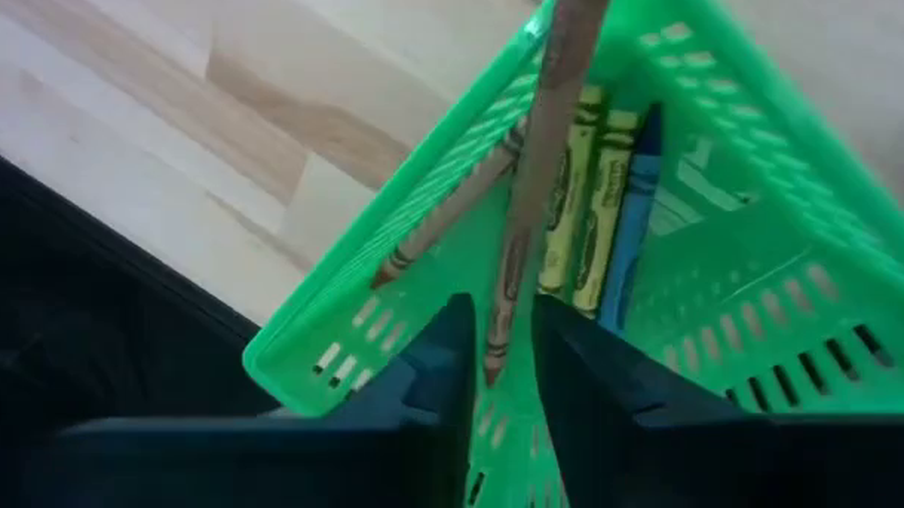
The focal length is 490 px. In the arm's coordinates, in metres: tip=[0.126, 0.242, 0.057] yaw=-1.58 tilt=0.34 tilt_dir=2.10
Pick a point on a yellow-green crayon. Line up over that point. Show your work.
Yellow-green crayon: pixel (621, 121)
Going straight down, the gripper lands at: (550, 215)
Offset right in the picture ~ 0.017 m
Offset up in the picture ~ 0.030 m
Picture right, in the arm's axes = (cos(yaw), sin(yaw)) = (cos(-1.58), sin(-1.58)) = (-0.009, -1.000)
Picture up, in the arm's axes = (-sin(yaw), cos(yaw)) = (1.000, -0.009)
Move = offset right * picture right + offset up * picture up = 0.017 * (-0.009, -1.000) + 0.030 * (1.000, -0.009) = (0.030, -0.017) m
Goal = tip + move = (0.126, 0.242) + (0.030, -0.017) = (0.156, 0.225) m
Length of the move = sqrt(0.030**2 + (-0.017)**2) = 0.034 m
Lined up before the move (within 0.02 m)? 0.034 >= 0.02, so no
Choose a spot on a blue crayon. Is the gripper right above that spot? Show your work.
Blue crayon: pixel (646, 161)
Going straight down, the gripper lands at: (550, 215)
Offset right in the picture ~ 0.026 m
Offset up in the picture ~ 0.020 m
Picture right, in the arm's axes = (cos(yaw), sin(yaw)) = (cos(-1.58), sin(-1.58)) = (-0.009, -1.000)
Picture up, in the arm's axes = (-sin(yaw), cos(yaw)) = (1.000, -0.009)
Move = offset right * picture right + offset up * picture up = 0.026 * (-0.009, -1.000) + 0.020 * (1.000, -0.009) = (0.020, -0.026) m
Goal = tip + move = (0.126, 0.242) + (0.020, -0.026) = (0.146, 0.216) m
Length of the move = sqrt(0.020**2 + (-0.026)**2) = 0.033 m
Lined up (within 0.02 m)? 0.033 >= 0.02, so no
